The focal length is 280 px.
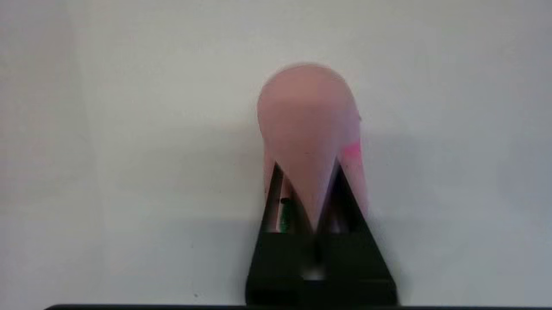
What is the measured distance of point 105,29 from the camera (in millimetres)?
138

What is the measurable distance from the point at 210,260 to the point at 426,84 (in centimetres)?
14.9

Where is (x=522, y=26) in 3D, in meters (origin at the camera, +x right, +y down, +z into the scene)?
(0.131, -0.070, 0.149)

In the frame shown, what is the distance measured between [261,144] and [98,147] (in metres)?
0.08

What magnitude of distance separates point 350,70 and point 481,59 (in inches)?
2.86

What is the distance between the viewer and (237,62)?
0.14m

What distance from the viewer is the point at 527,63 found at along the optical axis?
0.15 meters

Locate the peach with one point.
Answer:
(308,116)

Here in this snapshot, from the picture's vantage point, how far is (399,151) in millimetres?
150

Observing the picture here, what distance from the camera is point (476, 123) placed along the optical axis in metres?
0.15

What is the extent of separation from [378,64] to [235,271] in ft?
0.44

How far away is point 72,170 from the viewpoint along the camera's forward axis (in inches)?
5.58

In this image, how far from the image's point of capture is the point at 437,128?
150 millimetres

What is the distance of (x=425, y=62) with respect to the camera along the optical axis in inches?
5.80

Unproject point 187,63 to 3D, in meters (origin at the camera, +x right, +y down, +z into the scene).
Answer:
(-0.045, -0.048, 0.141)
